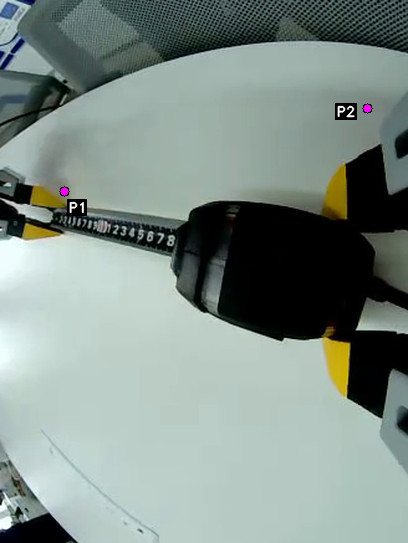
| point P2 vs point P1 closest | Point P2. |
